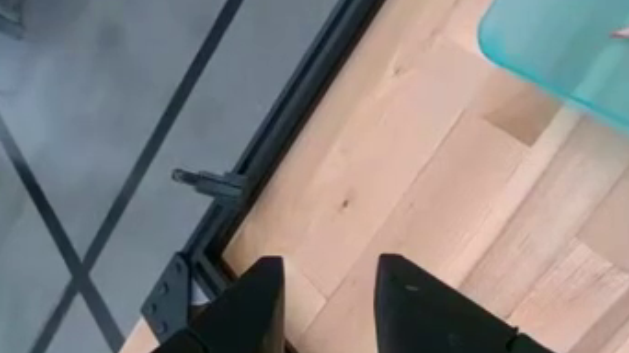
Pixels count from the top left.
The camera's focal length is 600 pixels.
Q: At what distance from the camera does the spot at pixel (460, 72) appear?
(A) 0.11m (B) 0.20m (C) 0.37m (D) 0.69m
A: C
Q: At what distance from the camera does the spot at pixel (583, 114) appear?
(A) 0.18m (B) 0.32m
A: B
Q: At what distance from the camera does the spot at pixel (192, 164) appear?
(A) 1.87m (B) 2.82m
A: A
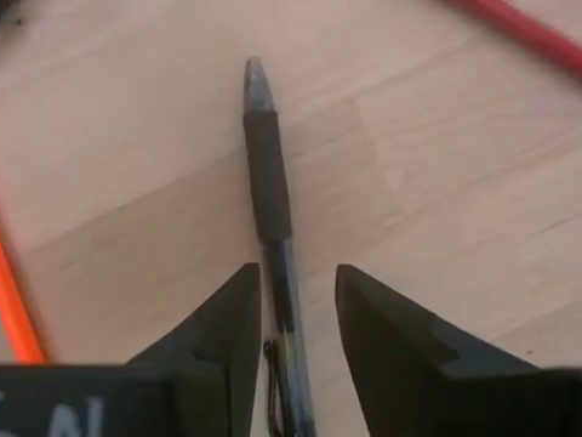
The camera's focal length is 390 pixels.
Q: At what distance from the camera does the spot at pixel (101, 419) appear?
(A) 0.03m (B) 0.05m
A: A
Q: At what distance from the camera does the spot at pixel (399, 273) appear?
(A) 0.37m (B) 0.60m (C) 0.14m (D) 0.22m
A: C
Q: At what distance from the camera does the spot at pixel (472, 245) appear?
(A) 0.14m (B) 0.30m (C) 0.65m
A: A
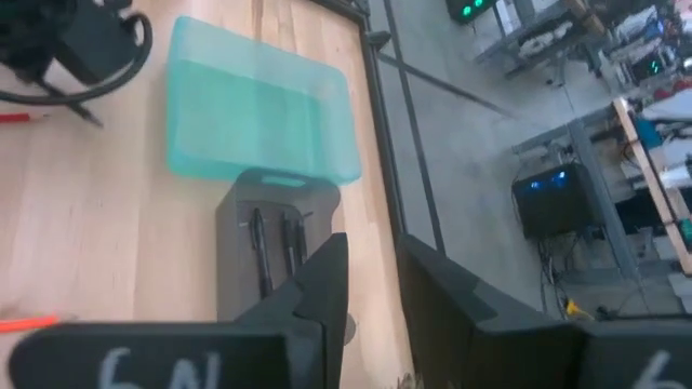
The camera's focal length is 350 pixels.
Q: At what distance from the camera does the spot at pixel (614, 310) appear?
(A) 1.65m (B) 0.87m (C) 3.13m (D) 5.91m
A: C
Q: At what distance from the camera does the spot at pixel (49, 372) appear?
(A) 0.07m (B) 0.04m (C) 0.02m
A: B
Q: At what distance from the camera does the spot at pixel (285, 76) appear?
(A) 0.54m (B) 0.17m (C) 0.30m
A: A
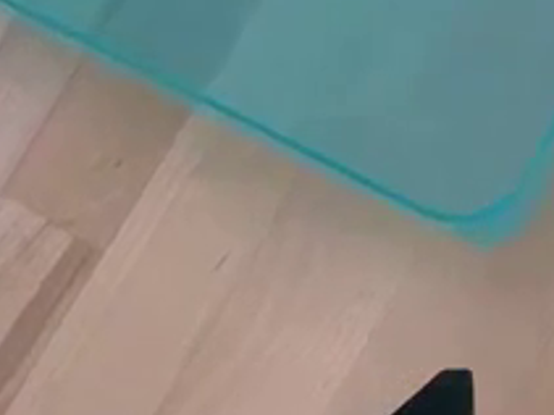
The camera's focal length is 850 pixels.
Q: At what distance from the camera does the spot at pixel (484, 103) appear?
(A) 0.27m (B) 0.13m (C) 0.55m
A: A
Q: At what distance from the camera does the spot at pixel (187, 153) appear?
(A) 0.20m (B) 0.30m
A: B
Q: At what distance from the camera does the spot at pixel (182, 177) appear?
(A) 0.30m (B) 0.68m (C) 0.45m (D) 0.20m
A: A
